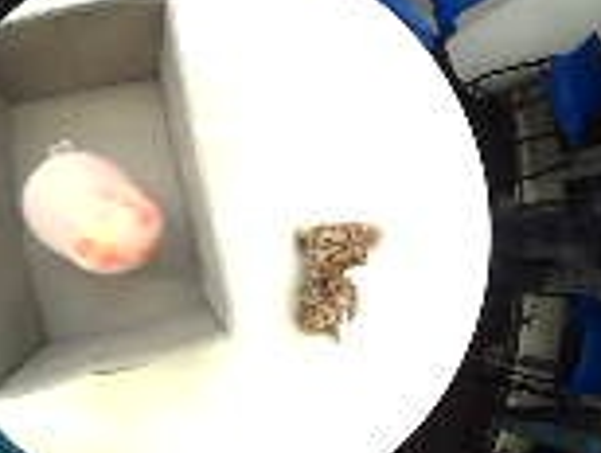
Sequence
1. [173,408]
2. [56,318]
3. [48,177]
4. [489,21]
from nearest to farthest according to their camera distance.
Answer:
1. [48,177]
2. [56,318]
3. [173,408]
4. [489,21]

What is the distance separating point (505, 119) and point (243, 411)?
3.023 meters

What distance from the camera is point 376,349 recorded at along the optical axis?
48.2cm

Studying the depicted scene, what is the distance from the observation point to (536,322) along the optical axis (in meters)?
2.034

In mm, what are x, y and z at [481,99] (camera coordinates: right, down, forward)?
(1531, -1052, 2127)

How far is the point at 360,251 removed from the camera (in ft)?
1.182

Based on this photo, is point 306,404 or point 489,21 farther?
point 489,21

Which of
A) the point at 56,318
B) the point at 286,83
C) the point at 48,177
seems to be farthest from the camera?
the point at 286,83

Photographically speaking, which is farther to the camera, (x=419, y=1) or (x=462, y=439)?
(x=462, y=439)

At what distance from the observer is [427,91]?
607 millimetres

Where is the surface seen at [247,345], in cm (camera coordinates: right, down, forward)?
(-7.2, 16.7, 39.1)

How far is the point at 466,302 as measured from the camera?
59.2 cm

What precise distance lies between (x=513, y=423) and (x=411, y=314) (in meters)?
1.301

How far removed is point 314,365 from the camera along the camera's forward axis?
430 millimetres

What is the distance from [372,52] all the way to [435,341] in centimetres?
60.0

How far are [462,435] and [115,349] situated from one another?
2.434 meters

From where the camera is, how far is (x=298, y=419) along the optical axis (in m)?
0.410

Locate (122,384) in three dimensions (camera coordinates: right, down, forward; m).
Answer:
(-0.228, 0.207, 0.313)

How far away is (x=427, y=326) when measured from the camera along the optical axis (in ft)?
1.760

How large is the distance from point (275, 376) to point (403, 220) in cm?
34.9

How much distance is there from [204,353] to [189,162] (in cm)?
25.5

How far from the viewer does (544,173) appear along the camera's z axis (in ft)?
5.037

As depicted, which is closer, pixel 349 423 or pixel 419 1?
pixel 349 423
